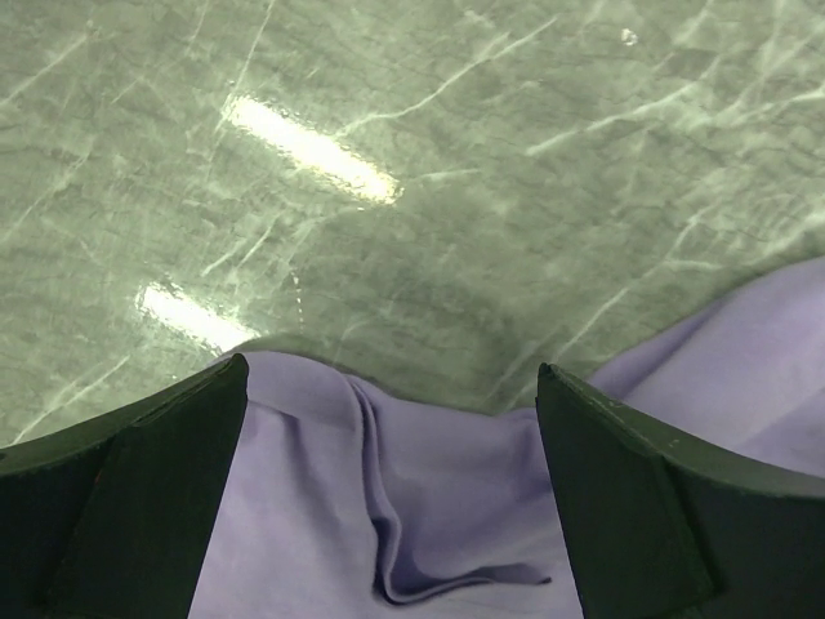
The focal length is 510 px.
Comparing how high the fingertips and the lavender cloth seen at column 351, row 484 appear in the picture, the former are higher.
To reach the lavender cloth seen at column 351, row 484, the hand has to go left.
